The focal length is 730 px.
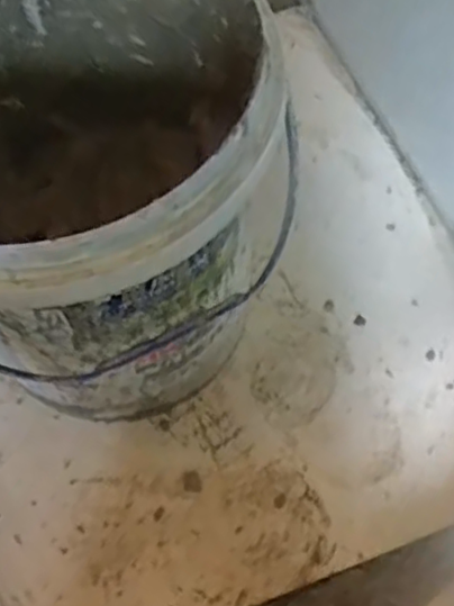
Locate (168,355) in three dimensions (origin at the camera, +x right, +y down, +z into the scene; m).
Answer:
(-0.045, 0.041, 0.555)

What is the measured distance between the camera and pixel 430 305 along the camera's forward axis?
2.320 ft

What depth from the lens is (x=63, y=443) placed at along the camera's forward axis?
647mm

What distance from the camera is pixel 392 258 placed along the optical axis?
73.3 cm

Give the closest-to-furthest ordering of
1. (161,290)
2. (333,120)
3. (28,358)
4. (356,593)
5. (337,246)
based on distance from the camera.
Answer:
(161,290)
(28,358)
(356,593)
(337,246)
(333,120)

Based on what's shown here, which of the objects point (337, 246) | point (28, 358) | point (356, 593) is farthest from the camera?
point (337, 246)

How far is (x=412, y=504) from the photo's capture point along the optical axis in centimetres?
61.9

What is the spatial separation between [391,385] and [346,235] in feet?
0.53

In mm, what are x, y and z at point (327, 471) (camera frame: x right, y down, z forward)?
(86, 146, 628)

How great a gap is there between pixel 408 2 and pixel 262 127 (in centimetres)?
33.7

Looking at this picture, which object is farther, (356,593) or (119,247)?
(356,593)

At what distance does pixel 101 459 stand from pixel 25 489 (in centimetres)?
7.1

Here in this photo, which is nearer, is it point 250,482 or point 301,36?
point 250,482

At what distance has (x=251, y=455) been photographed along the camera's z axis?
63.7cm

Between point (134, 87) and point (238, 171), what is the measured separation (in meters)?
0.23

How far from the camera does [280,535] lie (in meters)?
0.60

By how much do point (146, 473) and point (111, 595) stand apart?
104 millimetres

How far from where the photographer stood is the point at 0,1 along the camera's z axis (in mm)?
556

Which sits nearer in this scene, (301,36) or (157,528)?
(157,528)

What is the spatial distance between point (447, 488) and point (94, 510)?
0.990 feet

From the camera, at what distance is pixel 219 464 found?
0.63 metres

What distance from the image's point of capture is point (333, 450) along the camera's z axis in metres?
0.64

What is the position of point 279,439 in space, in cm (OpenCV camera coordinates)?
(4.6, 12.0, 64.2)
